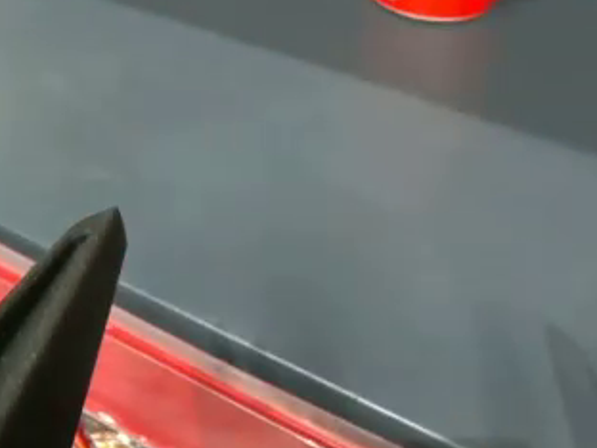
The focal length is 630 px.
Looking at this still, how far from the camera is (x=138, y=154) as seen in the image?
0.755 ft

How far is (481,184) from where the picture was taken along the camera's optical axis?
8.53 inches

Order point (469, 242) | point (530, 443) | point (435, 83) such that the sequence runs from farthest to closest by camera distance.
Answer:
point (435, 83) > point (469, 242) > point (530, 443)

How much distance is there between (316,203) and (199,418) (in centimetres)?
7.9

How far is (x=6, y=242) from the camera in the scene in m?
0.208

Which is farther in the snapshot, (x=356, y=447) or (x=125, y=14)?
(x=125, y=14)

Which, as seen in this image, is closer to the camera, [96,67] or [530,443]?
[530,443]

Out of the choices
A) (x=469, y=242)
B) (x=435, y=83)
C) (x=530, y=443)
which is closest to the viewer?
(x=530, y=443)

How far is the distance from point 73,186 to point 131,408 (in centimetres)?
7.9

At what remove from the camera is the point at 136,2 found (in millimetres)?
297

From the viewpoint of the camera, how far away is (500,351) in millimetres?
174

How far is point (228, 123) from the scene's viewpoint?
240 mm

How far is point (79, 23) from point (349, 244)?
0.172 m

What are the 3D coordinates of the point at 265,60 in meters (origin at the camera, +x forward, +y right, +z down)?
(0.265, -0.014, -0.068)

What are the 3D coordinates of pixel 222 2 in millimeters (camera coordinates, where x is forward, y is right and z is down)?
(295, -35, -102)

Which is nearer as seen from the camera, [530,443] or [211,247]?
[530,443]

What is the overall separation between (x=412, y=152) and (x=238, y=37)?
0.099 meters

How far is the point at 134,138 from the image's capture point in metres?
0.235

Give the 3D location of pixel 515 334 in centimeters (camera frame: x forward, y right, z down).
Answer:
(17.8, 6.3, 3.2)

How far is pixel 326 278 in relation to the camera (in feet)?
0.630

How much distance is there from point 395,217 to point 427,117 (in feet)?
0.177

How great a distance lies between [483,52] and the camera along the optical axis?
0.877 feet

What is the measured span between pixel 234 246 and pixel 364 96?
0.088m
